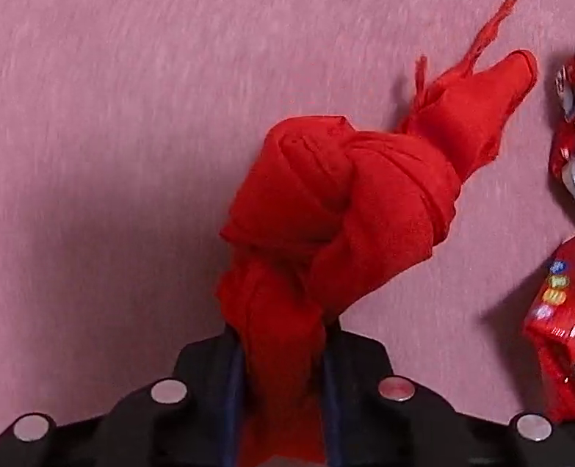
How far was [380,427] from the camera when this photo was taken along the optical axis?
0.073 meters

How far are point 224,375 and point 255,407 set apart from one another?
0.019 metres

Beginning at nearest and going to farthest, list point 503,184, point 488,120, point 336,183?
1. point 336,183
2. point 488,120
3. point 503,184

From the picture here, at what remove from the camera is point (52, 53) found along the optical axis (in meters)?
0.101

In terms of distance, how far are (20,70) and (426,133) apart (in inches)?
4.19

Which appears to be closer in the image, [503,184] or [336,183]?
[336,183]

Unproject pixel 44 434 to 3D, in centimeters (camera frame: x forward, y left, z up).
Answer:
(6.3, 4.0, -3.5)

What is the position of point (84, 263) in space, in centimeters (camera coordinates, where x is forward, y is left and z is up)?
(11.0, 5.3, -0.9)

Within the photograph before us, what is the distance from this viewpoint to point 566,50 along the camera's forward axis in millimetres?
134

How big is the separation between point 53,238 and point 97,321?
25 mm

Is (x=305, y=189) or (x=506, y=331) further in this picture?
(x=506, y=331)

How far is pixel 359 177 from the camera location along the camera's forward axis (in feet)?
0.265

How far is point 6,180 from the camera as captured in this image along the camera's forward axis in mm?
103

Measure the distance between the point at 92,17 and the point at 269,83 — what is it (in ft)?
0.170

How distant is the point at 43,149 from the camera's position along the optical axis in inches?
4.10

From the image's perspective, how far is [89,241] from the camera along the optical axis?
110 millimetres

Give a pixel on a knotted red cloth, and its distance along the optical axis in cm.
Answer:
(339, 189), 8.2 cm

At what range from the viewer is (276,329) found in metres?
0.090
